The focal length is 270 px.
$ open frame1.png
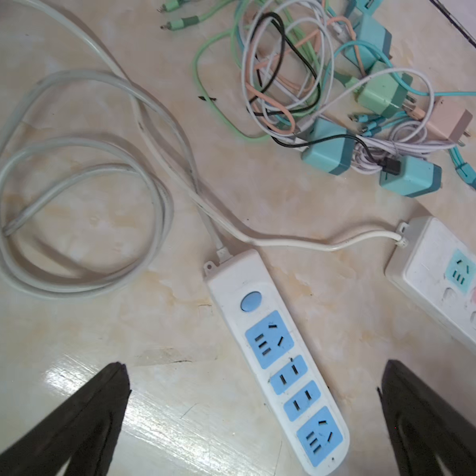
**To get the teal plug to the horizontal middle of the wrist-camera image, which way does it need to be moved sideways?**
left

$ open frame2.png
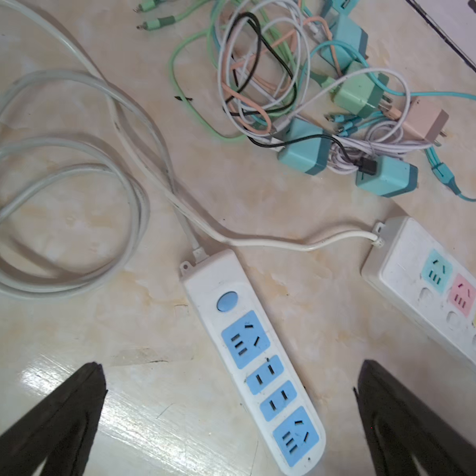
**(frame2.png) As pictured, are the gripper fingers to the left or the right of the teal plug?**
left

